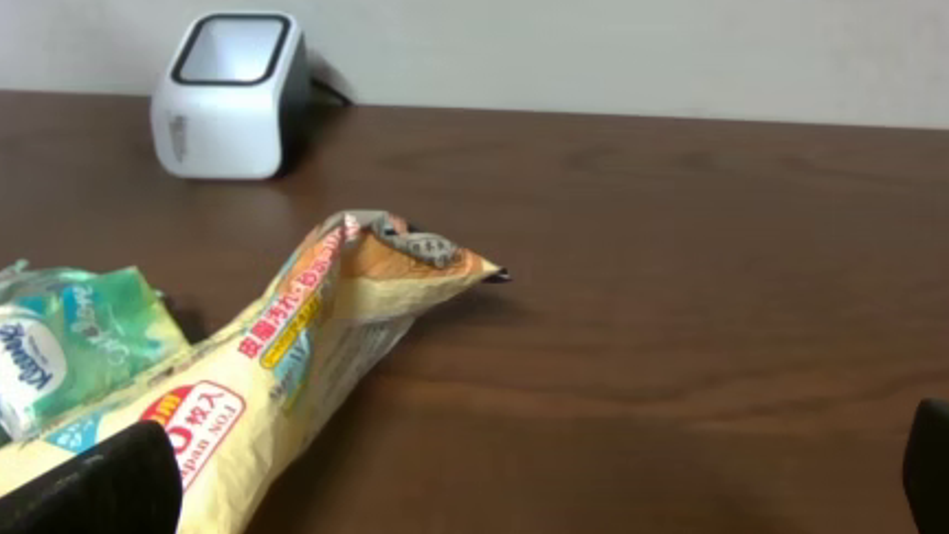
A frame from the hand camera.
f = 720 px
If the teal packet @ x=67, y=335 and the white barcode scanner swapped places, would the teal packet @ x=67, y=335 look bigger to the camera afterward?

no

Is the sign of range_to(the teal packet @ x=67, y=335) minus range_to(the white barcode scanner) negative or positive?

negative

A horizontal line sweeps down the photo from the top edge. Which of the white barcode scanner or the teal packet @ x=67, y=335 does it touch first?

the white barcode scanner

